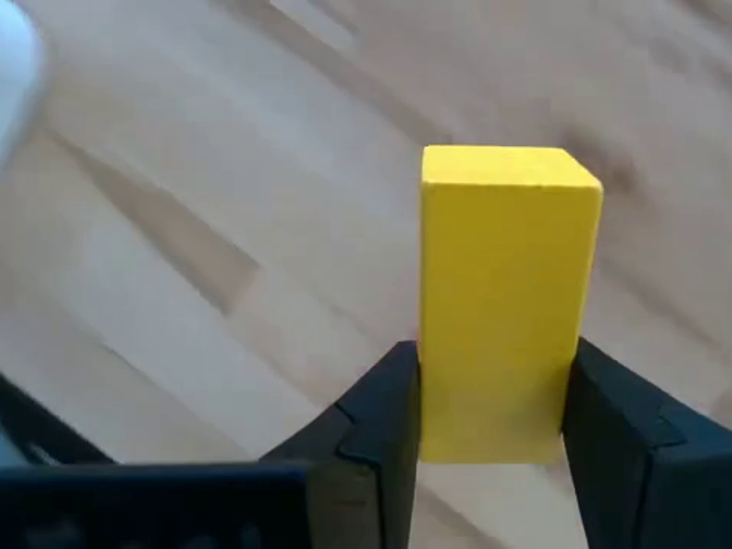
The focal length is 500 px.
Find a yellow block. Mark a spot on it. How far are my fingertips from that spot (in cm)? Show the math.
Where the fingertips would meet: at (485, 361), depth: about 10.9 cm
Yellow block: at (508, 261), depth: about 8.2 cm
Forward = object depth - fingertip depth = 8.2 - 10.9 = -2.7 cm
Right of the fingertips: about 0.1 cm
Down from the fingertips: about -2.1 cm
Distance = sqrt(forward^2 + right^2 + down^2) = sqrt((-2.7)^2 + 0.1^2 + (-2.1)^2) = 3.4 cm
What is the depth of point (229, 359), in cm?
22.6
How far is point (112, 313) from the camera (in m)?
0.231
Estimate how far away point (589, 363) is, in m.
0.090
